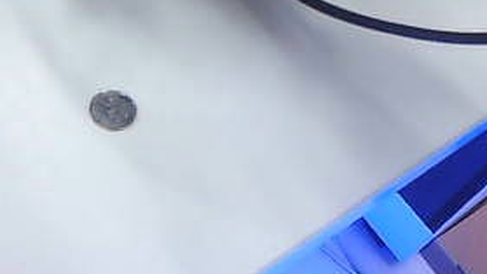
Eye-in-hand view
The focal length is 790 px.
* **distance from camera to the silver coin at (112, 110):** 31.7 centimeters
